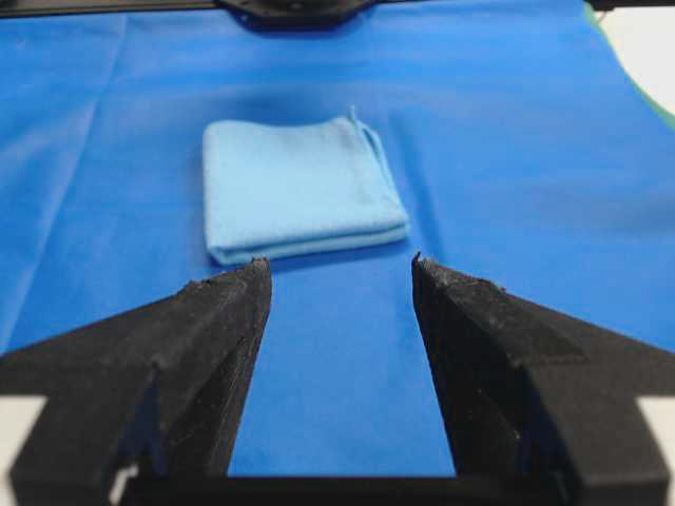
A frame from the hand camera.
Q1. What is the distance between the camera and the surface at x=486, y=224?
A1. Roughly 0.493 metres.

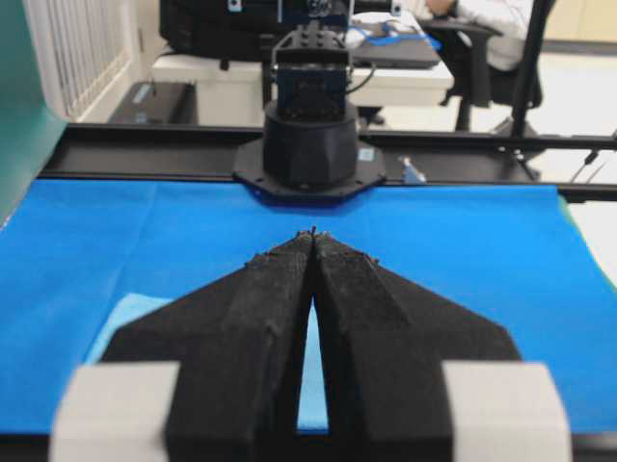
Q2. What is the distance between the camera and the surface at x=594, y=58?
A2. Roughly 3.716 metres.

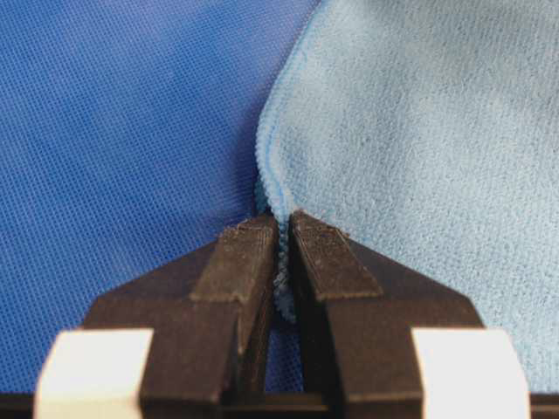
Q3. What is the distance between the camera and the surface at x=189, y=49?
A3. Roughly 0.174 metres.

